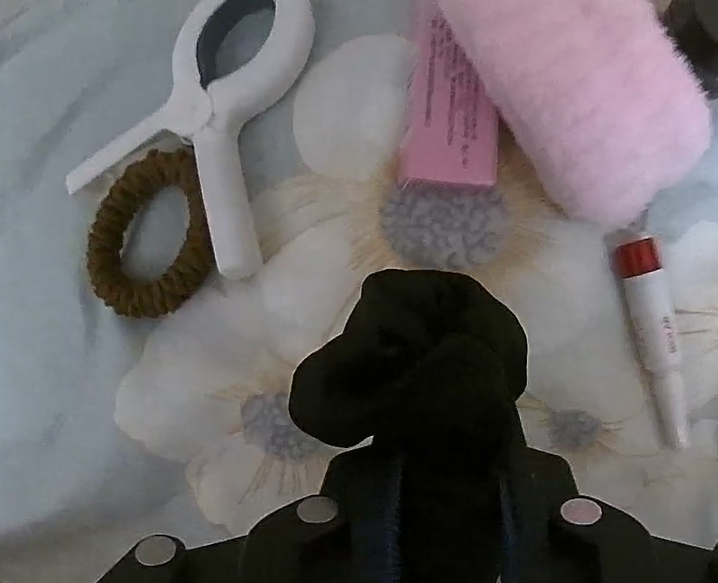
How far is the spot at (171, 364) from me, looking through this camera? Roughly is fine. Say it as you would aloud. -> Seventeen centimetres
How far is the spot at (544, 199) from me, looking through this camera? Roughly is fine. Say it as you would aloud. -> Fourteen centimetres
How far is the spot at (96, 260) from me, looking through this camera? Roughly is fine. Say it as you would aloud. -> Seventeen centimetres
How far is the spot at (366, 134) from me, looking through this camera? Roughly is fine. Say it as you would aloud. -> Sixteen centimetres
How far is the spot at (271, 395) from me, looking through this camera? Roughly is fine. Say it as you would aloud. -> Sixteen centimetres
How far is the spot at (563, 292) from me, looking through this camera? Roughly is fine. Say it as you would aloud. -> Fourteen centimetres
How far into the scene is the spot at (339, 379), counting from the camera? Roughly is fine. Say it as you would aloud. -> Ten centimetres
